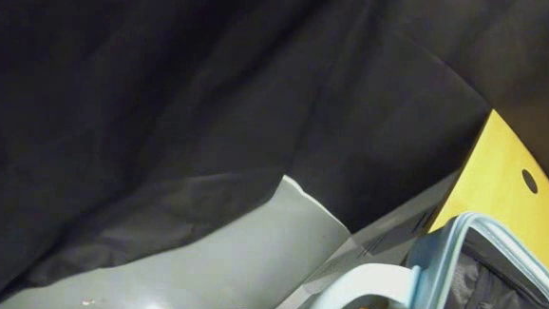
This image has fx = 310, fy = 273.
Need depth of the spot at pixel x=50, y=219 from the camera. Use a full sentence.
From the lens, the spot at pixel x=50, y=219 is about 42.6 cm away.
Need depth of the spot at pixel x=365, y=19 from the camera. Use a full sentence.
From the lens, the spot at pixel x=365, y=19 is about 56.4 cm away.
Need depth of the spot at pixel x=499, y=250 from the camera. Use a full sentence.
From the lens, the spot at pixel x=499, y=250 is about 17.8 cm away.
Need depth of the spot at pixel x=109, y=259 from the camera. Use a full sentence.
From the lens, the spot at pixel x=109, y=259 is about 68.2 cm away.
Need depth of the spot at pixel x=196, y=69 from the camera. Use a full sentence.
From the lens, the spot at pixel x=196, y=69 is about 43.1 cm away.
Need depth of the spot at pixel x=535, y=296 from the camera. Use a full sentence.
From the lens, the spot at pixel x=535, y=296 is about 17.2 cm away.
